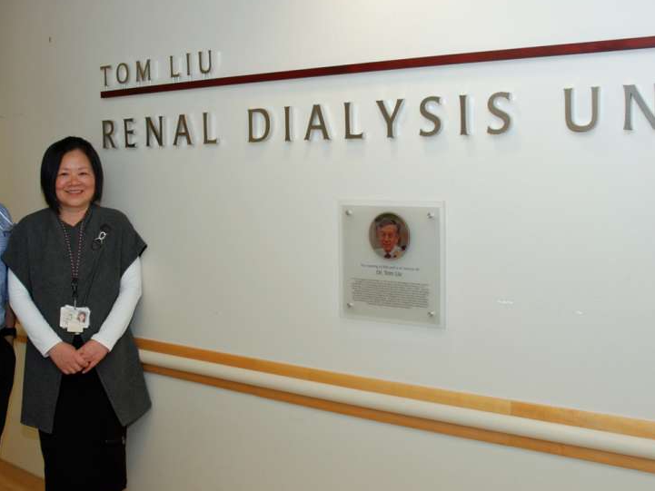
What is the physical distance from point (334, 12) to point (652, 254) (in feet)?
4.21

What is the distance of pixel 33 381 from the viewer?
2.85m

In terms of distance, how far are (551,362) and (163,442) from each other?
1774 millimetres

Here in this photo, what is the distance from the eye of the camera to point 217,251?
2.75 m

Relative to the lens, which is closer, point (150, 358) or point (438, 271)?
point (438, 271)

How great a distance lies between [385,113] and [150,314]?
144 centimetres

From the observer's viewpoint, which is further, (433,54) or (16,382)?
(16,382)

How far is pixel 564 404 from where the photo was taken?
200 cm

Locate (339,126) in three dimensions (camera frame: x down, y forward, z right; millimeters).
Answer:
(-412, 2381, 41)

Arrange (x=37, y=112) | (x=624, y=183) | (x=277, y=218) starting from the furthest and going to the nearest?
(x=37, y=112)
(x=277, y=218)
(x=624, y=183)

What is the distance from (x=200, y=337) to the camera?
2852 mm

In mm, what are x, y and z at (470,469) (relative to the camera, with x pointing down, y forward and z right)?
(699, 2164, 444)

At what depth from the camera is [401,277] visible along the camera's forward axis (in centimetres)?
227

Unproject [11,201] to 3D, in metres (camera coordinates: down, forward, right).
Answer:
(-0.23, 3.64, -1.68)

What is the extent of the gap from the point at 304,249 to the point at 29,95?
188cm

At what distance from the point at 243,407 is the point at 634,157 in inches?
66.6

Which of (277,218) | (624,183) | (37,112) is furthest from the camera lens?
(37,112)

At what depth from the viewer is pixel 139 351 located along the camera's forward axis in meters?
3.02

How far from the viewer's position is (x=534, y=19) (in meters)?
1.97

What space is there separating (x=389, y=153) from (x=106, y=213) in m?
1.29

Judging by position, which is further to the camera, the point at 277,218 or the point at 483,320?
the point at 277,218

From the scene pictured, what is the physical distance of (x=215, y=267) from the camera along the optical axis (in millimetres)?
2764

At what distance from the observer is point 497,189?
207 cm
